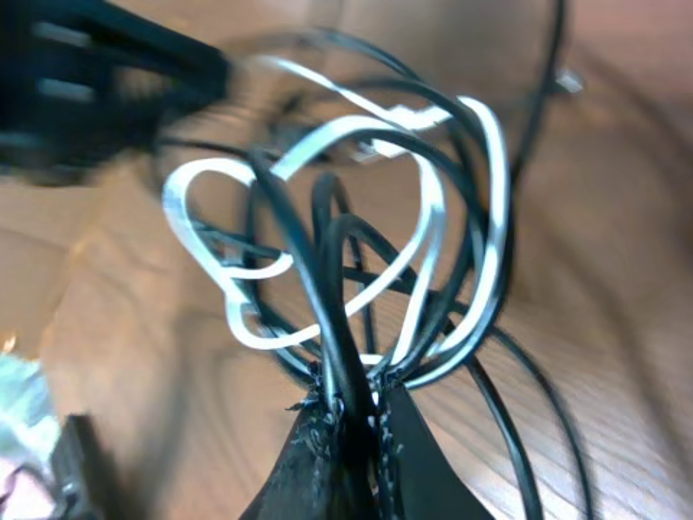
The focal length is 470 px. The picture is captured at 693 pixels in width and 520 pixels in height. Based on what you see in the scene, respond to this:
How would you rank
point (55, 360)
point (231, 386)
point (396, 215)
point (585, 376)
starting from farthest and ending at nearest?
point (55, 360) → point (231, 386) → point (396, 215) → point (585, 376)

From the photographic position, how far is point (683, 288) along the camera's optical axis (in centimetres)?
17.2

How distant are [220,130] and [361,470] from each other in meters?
0.526

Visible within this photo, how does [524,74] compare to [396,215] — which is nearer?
[524,74]

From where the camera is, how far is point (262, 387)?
33.1 centimetres

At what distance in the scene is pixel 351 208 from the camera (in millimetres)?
324

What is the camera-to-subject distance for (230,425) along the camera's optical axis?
0.343 metres

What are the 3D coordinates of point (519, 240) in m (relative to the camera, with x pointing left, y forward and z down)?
(-0.083, 0.226, -0.009)

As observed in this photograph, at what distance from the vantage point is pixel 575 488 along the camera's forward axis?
0.576ft

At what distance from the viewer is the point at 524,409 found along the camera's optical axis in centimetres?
19.8

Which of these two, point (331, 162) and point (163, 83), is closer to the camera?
point (163, 83)

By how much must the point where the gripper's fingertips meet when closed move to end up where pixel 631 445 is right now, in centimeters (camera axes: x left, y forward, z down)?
(-10.3, 7.3, 3.2)

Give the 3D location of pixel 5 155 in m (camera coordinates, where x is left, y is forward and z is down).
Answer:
(0.121, 0.163, -0.037)

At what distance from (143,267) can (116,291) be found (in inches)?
3.26

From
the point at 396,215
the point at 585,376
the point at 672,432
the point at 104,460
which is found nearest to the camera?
the point at 672,432

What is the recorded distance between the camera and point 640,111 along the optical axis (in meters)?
0.204

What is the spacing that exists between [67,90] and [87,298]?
620mm

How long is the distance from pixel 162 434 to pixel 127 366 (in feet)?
0.443

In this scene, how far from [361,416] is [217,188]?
44.8 cm

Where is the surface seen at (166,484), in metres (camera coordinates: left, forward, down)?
(0.147, 0.380, 0.183)

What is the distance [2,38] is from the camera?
0.154 metres

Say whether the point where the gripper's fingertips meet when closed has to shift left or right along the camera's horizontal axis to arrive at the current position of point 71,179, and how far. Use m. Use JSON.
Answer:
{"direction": "left", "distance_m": 0.118}

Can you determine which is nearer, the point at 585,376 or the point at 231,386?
the point at 585,376

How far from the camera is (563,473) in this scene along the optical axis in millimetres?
180

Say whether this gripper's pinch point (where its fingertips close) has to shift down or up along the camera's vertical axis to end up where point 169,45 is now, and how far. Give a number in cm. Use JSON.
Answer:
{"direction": "up", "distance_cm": 12.0}

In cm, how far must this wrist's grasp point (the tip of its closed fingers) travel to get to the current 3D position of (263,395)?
24.6

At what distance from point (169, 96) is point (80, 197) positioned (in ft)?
2.403
